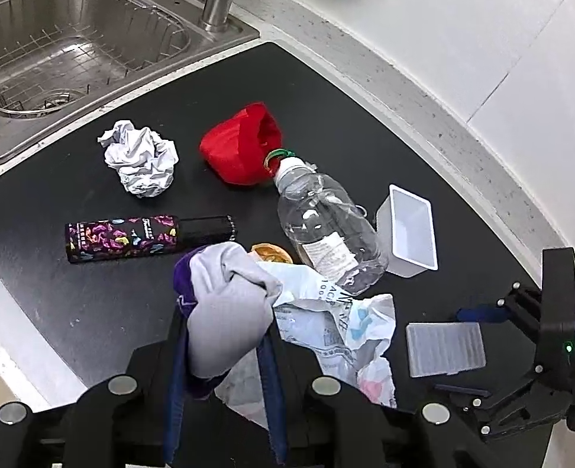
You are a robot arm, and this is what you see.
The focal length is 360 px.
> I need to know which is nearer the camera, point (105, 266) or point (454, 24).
point (105, 266)
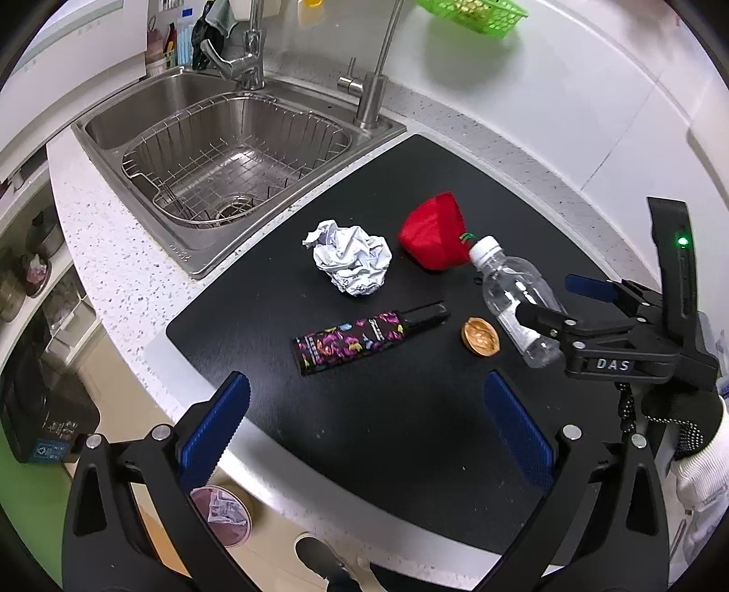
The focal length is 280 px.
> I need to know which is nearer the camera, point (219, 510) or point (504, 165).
point (504, 165)
